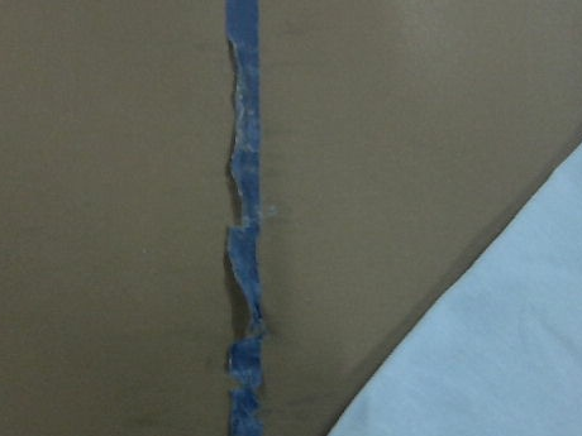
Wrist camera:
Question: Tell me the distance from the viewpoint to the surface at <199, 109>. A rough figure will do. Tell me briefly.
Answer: Measured from the camera, the surface at <199, 109> is 17 cm away.

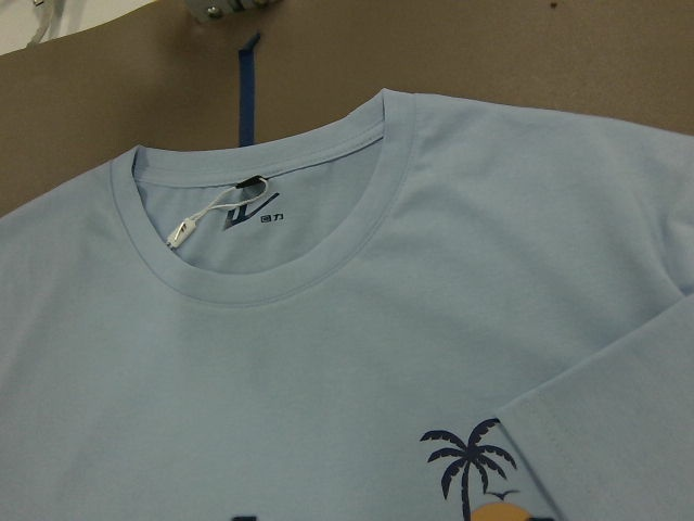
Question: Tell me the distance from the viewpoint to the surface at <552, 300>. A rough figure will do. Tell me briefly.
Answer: Measured from the camera, the surface at <552, 300> is 23 cm away.

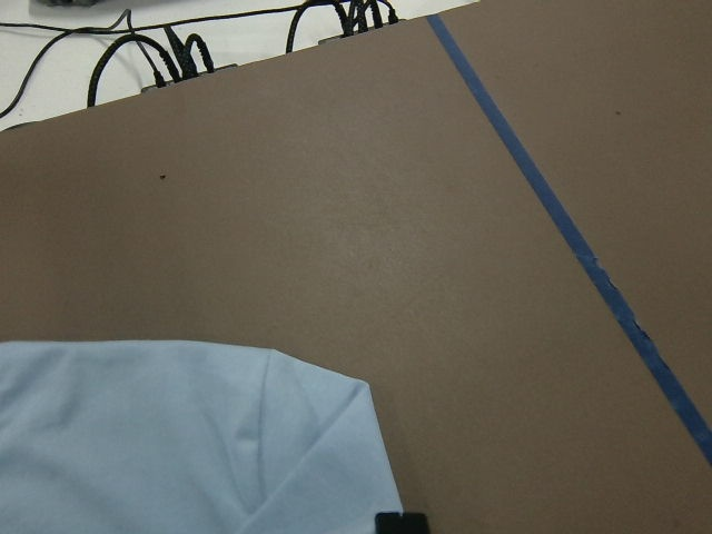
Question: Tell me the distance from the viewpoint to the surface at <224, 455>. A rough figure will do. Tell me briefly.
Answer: Measured from the camera, the surface at <224, 455> is 24 cm away.

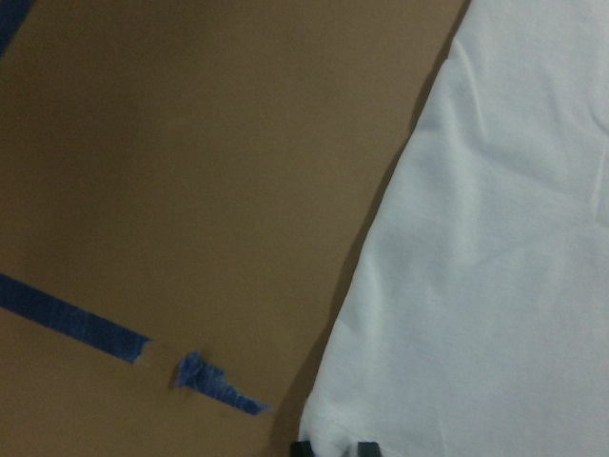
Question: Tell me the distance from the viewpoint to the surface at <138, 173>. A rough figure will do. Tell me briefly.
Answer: Measured from the camera, the surface at <138, 173> is 16 cm away.

